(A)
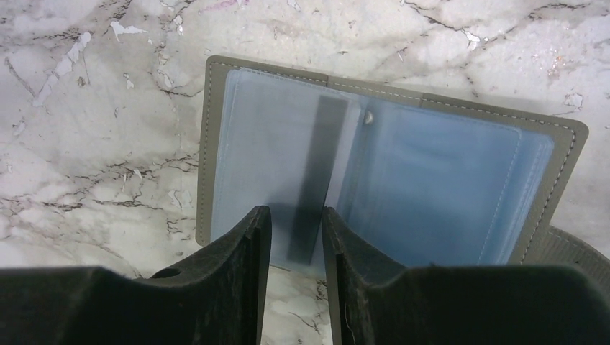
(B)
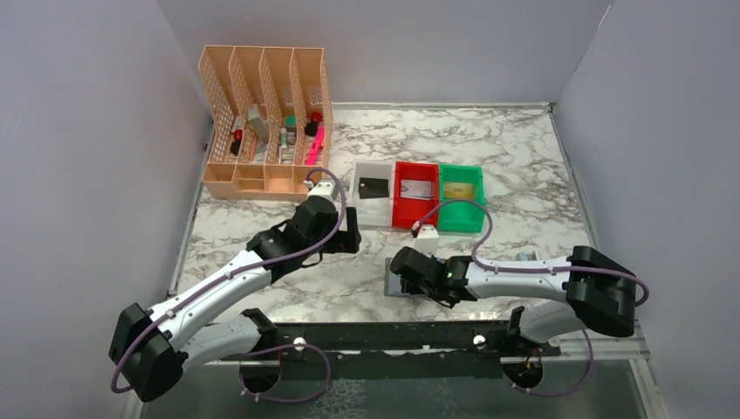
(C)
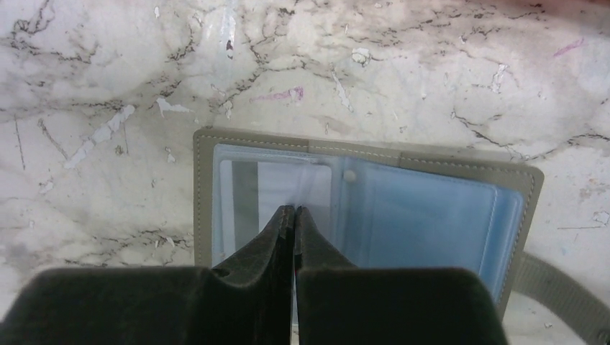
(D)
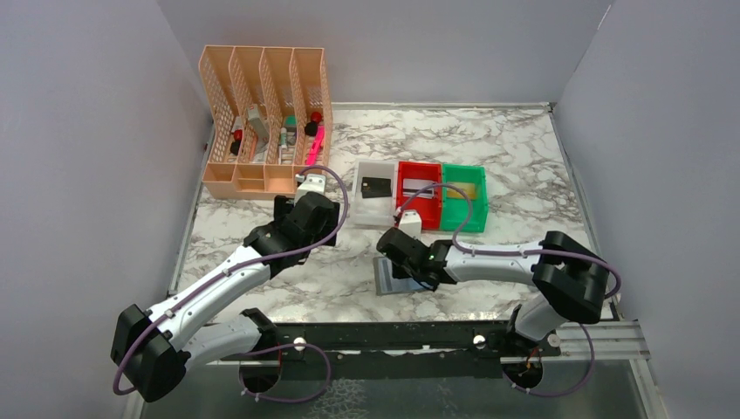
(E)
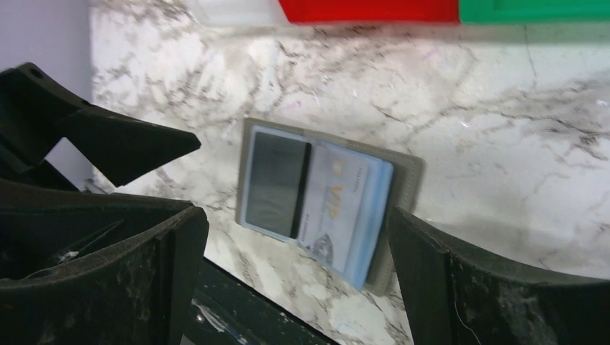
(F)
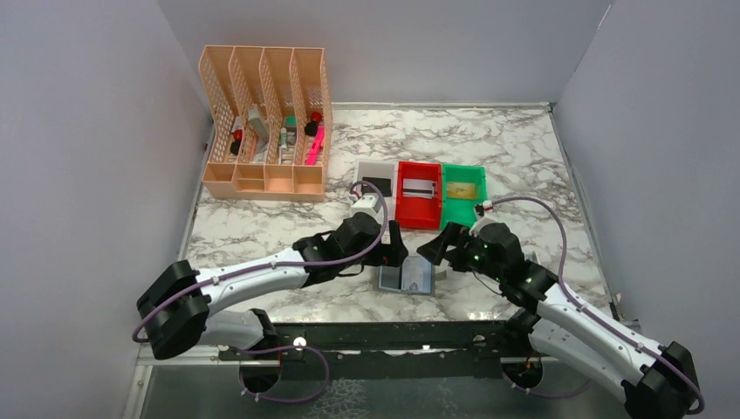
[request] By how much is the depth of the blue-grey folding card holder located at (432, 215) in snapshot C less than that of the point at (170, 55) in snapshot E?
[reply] 10.1 inches
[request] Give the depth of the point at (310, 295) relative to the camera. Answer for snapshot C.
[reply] 1.3 inches
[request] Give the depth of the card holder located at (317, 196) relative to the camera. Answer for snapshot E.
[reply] 9.9 inches
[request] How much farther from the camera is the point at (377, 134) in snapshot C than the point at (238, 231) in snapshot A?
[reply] 1.5 inches
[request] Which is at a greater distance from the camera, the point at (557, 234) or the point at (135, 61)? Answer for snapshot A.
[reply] the point at (135, 61)
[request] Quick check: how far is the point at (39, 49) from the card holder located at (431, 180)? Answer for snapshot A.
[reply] 8.5 inches
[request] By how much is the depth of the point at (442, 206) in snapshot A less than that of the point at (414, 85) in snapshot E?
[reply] 2.8 inches
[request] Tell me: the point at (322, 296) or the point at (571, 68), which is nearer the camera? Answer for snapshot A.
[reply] the point at (571, 68)
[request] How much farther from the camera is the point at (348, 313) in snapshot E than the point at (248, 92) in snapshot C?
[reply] 4.0 inches
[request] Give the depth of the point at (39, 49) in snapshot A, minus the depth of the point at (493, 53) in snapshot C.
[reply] 1.6 inches
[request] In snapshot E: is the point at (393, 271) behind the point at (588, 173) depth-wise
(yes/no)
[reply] yes
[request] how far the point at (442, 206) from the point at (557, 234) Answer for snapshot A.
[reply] 2.2 inches
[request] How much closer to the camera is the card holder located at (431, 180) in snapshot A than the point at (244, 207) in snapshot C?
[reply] 1.2 inches
